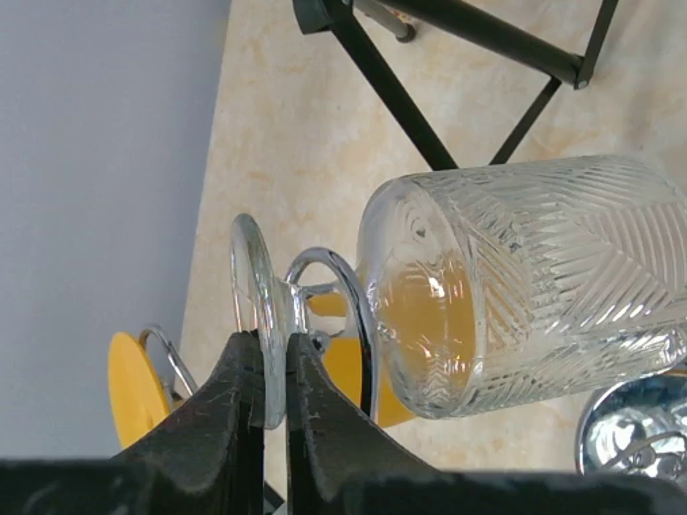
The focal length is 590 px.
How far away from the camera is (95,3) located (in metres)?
0.795

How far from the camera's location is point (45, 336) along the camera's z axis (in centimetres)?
85.6

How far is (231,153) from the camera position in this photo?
0.844 metres

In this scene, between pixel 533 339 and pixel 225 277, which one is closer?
pixel 533 339

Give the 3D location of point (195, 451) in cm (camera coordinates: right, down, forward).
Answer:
(-1.9, 2.5, 7.5)

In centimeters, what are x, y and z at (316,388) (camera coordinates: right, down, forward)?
(-0.5, 2.3, 10.3)

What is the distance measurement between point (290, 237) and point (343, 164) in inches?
4.83

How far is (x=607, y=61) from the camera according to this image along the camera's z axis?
0.442 m

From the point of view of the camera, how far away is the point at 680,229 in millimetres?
145

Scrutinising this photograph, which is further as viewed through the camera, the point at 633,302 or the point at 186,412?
the point at 633,302

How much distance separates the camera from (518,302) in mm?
131

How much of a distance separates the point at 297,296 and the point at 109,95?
2.672ft

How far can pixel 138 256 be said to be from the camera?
92.5 centimetres

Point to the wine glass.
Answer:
(530, 285)

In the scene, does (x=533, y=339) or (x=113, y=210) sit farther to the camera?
(x=113, y=210)

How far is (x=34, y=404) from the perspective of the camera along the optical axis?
870 millimetres

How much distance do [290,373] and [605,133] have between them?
1.312 ft

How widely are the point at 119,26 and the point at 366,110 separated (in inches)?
17.21
